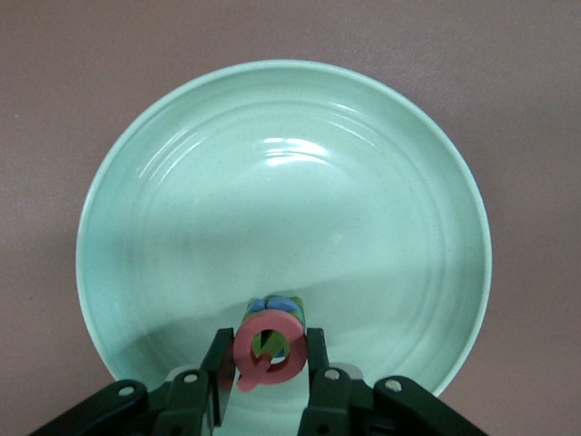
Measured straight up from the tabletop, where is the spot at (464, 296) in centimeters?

Approx. 1.9 centimetres

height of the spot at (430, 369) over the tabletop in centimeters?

Approx. 1.9 centimetres

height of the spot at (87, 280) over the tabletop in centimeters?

Approx. 2.4 centimetres

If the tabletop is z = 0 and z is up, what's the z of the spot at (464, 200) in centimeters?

Approx. 2.3 centimetres

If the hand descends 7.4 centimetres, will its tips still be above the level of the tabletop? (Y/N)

N

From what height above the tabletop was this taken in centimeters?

Approx. 18.4 centimetres

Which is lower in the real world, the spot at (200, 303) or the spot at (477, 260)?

The spot at (200, 303)

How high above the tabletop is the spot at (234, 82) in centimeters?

Approx. 2.0 centimetres

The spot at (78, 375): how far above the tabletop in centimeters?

Approx. 0.0 centimetres

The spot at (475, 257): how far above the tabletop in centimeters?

Approx. 2.3 centimetres

